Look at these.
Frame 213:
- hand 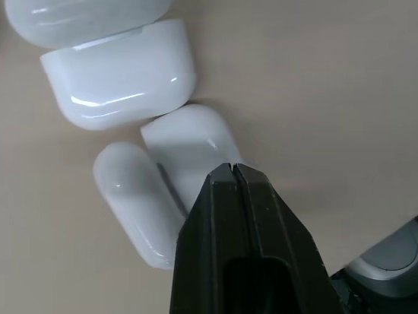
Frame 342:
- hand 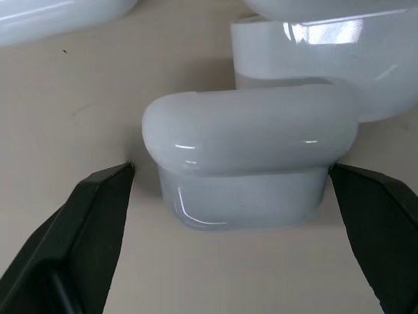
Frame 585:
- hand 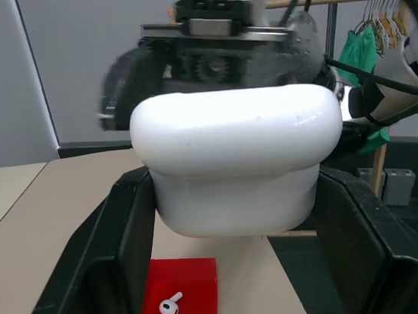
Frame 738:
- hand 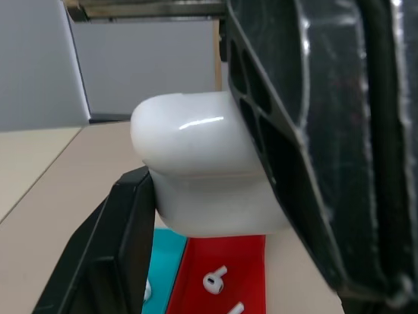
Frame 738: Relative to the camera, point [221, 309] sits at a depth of 272 mm.
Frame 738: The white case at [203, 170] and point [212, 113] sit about 14 mm from each other.
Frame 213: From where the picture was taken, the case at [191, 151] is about 108 mm away.
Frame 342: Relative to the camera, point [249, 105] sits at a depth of 67 mm.
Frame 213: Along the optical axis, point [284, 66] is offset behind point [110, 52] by 29 mm.
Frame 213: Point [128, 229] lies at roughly 103 mm from the camera.
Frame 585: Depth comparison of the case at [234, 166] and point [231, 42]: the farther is point [231, 42].
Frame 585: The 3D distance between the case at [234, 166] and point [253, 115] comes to 14 mm.
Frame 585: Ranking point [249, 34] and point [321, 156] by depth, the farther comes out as point [249, 34].
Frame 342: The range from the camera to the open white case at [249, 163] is 67 mm.
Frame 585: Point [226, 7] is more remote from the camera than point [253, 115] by 70 mm.
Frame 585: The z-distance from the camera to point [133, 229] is 70 mm.
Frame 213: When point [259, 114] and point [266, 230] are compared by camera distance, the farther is point [259, 114].
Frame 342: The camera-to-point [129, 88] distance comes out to 88 mm.
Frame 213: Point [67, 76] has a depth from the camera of 94 mm.
